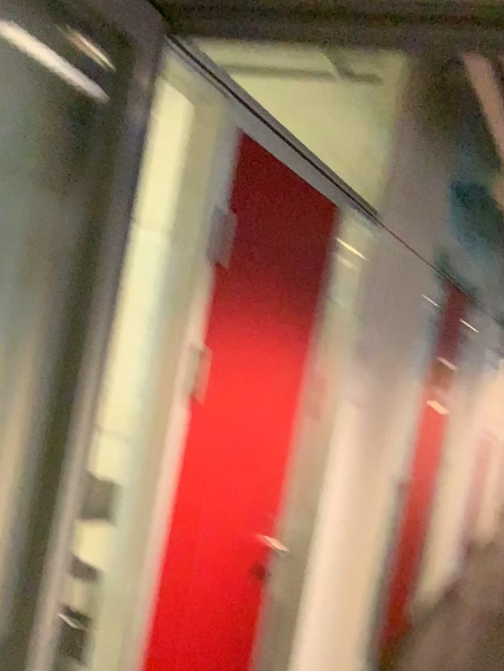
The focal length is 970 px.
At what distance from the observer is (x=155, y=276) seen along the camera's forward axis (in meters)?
2.06

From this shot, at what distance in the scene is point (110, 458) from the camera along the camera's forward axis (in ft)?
6.68

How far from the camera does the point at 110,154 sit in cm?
140

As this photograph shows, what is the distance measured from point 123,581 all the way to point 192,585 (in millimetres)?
498

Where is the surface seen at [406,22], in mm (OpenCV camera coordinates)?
(219, -448, 1417)

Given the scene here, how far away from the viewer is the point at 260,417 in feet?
9.76

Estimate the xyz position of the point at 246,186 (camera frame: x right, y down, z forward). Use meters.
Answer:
(-0.01, -0.38, 2.49)

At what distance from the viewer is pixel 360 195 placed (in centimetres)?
362

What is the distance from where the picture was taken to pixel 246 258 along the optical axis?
255 centimetres

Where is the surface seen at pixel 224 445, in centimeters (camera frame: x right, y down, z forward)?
(-8, 30, 265)

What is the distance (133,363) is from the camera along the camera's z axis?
2.04 meters

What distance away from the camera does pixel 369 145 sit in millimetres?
3698

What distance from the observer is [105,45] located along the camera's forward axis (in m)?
1.38
